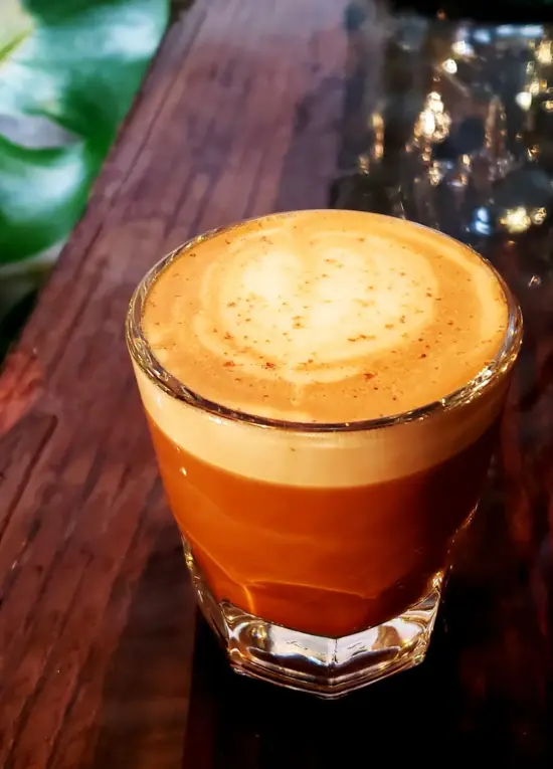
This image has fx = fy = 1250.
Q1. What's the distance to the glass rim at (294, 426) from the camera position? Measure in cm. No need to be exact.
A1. approx. 23cm

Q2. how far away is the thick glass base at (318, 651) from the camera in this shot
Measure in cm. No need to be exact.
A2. approx. 28cm

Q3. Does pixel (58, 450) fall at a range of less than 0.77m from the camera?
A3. yes

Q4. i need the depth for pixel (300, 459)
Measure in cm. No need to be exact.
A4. approx. 23cm

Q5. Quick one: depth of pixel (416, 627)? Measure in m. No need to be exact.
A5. approx. 0.28m

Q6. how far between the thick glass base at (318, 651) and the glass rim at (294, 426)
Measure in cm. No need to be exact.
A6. approx. 7cm

